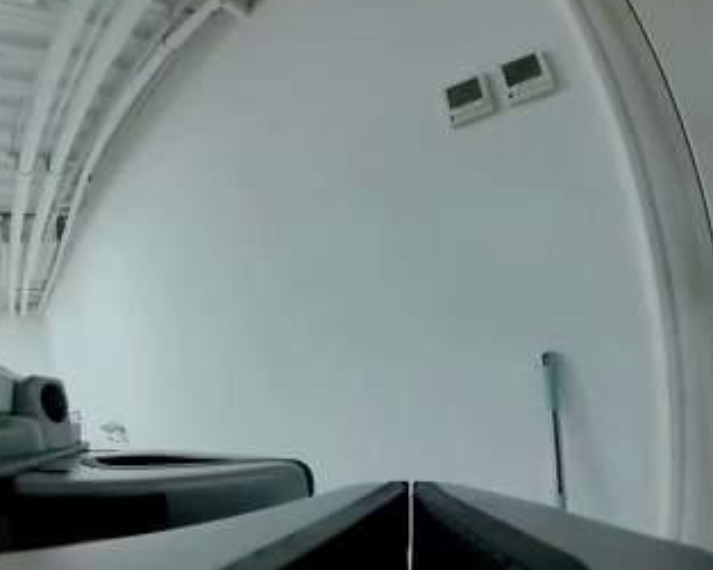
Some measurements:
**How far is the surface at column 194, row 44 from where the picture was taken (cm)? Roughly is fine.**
127 centimetres.

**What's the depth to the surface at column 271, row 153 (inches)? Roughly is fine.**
37 inches.

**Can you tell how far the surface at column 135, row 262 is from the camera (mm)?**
1610 millimetres.

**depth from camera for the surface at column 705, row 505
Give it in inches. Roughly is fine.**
13 inches.

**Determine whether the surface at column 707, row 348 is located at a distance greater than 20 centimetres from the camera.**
Yes.

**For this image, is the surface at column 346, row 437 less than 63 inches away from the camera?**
Yes.

